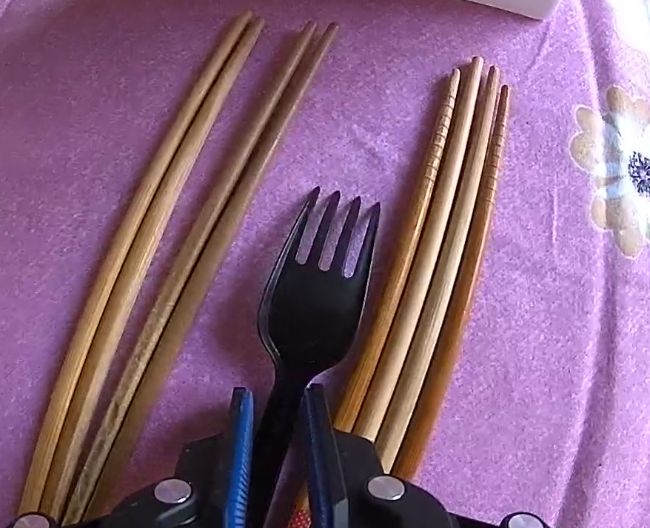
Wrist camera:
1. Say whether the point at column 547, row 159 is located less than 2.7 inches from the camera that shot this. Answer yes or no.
No.
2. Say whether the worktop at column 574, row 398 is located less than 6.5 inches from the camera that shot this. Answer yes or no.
Yes.
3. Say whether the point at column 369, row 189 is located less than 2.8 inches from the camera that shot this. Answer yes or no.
No.
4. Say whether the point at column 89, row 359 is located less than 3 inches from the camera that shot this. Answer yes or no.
No.
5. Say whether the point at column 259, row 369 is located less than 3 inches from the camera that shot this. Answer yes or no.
No.
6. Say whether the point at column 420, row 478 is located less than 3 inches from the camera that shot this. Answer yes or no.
No.
